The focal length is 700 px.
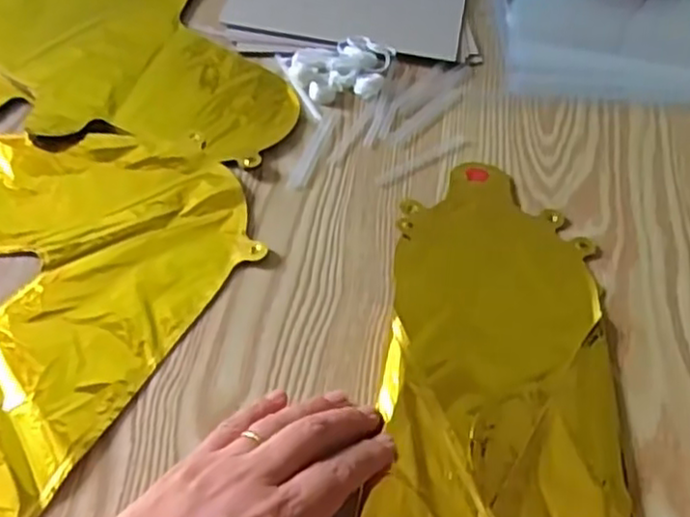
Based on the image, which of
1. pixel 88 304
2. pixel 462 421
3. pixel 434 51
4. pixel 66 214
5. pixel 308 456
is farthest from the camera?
pixel 434 51

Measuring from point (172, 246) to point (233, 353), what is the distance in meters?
0.09

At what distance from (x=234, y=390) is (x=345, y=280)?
0.10 metres

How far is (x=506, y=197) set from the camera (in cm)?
47.0

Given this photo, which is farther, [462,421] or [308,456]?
[462,421]

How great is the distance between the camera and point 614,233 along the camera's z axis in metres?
0.46

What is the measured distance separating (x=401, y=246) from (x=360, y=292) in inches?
1.72

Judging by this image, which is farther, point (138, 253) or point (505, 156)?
point (505, 156)

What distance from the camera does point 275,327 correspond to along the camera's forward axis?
1.294 feet

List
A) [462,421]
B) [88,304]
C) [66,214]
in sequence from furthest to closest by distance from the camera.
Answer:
[66,214], [88,304], [462,421]

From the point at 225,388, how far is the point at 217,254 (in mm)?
91

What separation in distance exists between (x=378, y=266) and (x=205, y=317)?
109 millimetres

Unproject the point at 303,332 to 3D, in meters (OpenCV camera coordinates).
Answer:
(-0.023, 0.042, 0.394)

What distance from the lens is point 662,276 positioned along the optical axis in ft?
1.43

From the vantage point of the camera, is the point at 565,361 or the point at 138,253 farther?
the point at 138,253

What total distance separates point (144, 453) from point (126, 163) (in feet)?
0.68

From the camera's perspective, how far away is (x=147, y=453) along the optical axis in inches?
13.50

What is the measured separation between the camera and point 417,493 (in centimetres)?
33.2

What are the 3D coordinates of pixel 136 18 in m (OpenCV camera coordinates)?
(-0.172, -0.197, 0.573)

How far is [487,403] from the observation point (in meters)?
0.36

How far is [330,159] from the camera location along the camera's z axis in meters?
0.48

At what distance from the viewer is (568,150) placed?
506 mm

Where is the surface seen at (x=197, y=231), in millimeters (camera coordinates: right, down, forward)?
(-92, -16, 433)
